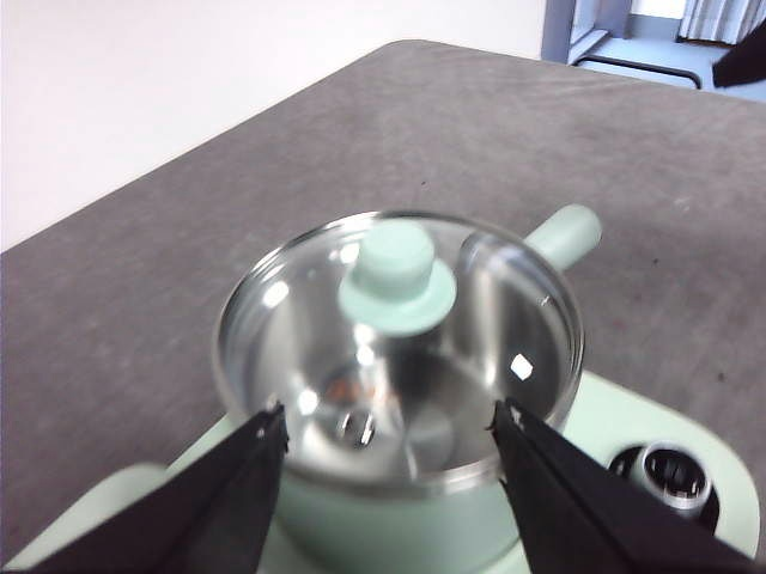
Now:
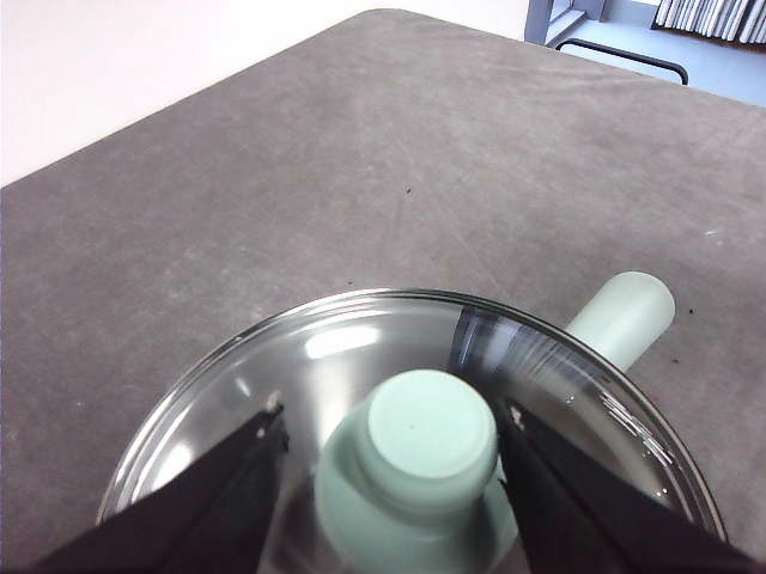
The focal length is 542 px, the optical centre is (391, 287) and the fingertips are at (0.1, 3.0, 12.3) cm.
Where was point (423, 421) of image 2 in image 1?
[393, 238]
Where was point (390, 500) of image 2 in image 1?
[377, 282]
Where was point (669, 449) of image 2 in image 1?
[559, 288]
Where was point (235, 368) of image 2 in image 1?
[297, 260]
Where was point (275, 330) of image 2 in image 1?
[319, 240]
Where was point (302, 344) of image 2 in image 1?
[334, 249]
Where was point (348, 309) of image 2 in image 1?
[364, 229]
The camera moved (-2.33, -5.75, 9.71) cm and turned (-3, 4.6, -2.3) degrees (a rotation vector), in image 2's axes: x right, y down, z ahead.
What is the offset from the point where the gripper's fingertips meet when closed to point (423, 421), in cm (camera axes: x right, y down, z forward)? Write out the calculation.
Same point in image 1: (393, 238)
Lens distortion: small
Without the rotation = (393, 238) rotated by (3, -4.6, 2.3) degrees = (352, 208)
Shift in y = 208 - 421 = -213 px
Pixels from centre = 208 - 287 = -79 px
Depth = (focal length * move down - pixels from centre * move ahead) / shift = (542 * (-5.75) - (-79) * 9.71) / (-213) = (-3116.5 - (-767.09)) / (-213) = -2349.41 / (-213) = 11.0 cm
Right of the camera = (x - centre x) * depth / focal length = (423 - 391) * 11.0 / 542 = 0.6 cm
Down from the camera = (y - centre y) * depth / focal length = (421 - 287) * 11.0 / 542 = 2.7 cm
Offset = (right, down, depth) - fingertips = (0.6, 2.7, 11.0) - (0.1, 3.0, 12.3) = (0.5, -0.3, -1.3) cm
If I closed now, would that point be between the fingertips? yes
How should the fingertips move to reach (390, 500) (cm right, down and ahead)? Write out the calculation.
Same point in image 1: (377, 282)
Lens distortion: small
Without the rotation = (377, 282) rotated by (3, -4.6, 2.3) degrees = (334, 252)
Shift in y = 252 - 500 = -248 px
Pixels from centre = 252 - 287 = -35 px
Depth = (focal length * move down - pixels from centre * move ahead) / shift = (542 * (-5.75) - (-35) * 9.71) / (-248) = (-3116.5 - (-339.85)) / (-248) = -2776.65 / (-248) = 11.2 cm
Right of the camera = (x - centre x) * depth / focal length = (390 - 391) * 11.2 / 542 = 0.0 cm
Down from the camera = (y - centre y) * depth / focal length = (500 - 287) * 11.2 / 542 = 4.4 cm
Offset = (right, down, depth) - fingertips = (0.0, 4.4, 11.2) - (0.1, 3.0, 12.3) = (-0.1, 1.4, -1.1) cm
If I closed now, would that point be between the fingertips? yes
